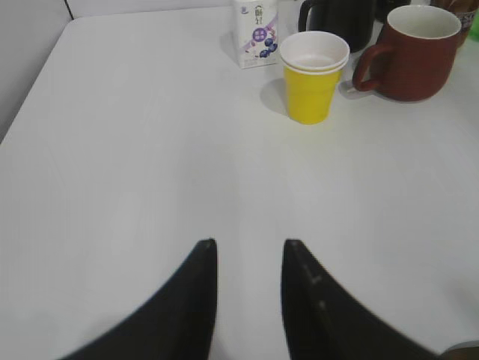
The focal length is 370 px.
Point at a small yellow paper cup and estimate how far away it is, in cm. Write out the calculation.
Location: (313, 78)
Opposite edges: (314, 31), (314, 124)
Size in pixels = 124 − 31 = 93 px
Actual size ≈ 10.2 cm
Distance from the camera = focal length × actual size ÷ size in pixels = 370 × 10.2 ÷ 93 = 40.6 cm
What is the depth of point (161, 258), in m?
0.322
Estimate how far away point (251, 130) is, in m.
0.429
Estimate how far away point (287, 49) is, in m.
0.405
